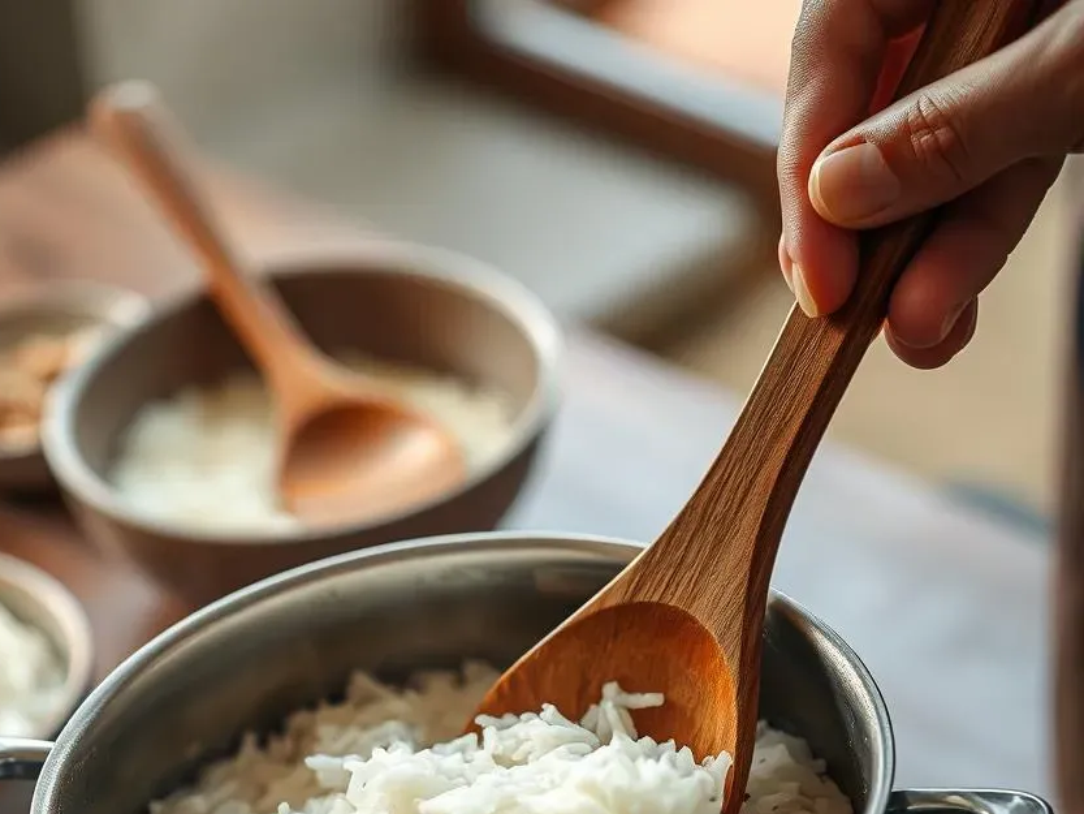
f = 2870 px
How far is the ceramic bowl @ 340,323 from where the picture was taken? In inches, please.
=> 41.7in
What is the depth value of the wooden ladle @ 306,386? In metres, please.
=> 0.988m
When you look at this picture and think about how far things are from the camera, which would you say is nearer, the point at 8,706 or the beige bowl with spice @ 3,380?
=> the point at 8,706
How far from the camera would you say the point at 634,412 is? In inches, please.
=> 41.1in
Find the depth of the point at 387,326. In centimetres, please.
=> 105.2cm
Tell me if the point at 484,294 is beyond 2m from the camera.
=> no
